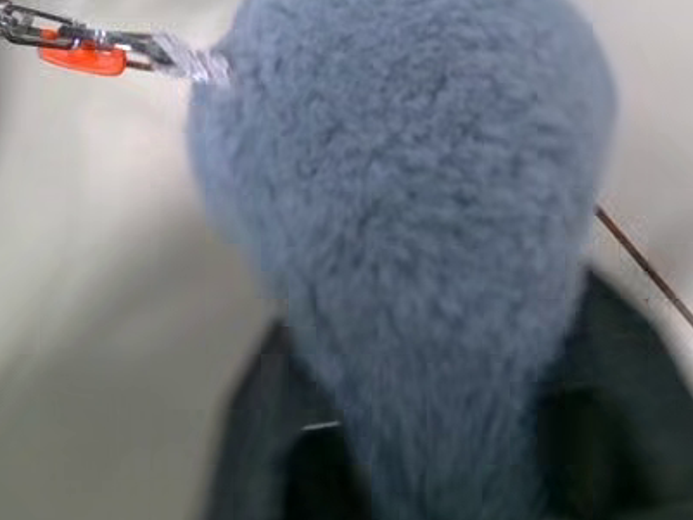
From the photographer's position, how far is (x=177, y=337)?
0.118 m

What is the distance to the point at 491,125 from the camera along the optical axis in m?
0.065

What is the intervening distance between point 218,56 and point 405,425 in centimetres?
5.5

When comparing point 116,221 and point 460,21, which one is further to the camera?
point 116,221

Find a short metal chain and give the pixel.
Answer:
(26, 28)

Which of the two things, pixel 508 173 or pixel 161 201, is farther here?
pixel 161 201

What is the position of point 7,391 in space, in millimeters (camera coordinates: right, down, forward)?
(-56, 22, 116)

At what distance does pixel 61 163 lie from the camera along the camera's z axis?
0.117 metres

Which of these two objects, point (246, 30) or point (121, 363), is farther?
point (121, 363)

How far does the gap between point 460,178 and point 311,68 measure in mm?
22

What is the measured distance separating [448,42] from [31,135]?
0.266 feet

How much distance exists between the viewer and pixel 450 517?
2.49 inches

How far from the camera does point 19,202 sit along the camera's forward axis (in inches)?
4.60

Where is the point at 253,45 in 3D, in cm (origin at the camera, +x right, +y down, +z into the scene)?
(-1.1, -2.6, 8.2)

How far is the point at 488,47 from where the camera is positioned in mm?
68

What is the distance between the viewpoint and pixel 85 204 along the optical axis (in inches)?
4.63

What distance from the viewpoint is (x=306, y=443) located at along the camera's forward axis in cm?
6.1

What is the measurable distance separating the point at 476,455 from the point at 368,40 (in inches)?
1.68

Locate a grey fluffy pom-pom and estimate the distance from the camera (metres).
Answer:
[406,197], 0.064 metres
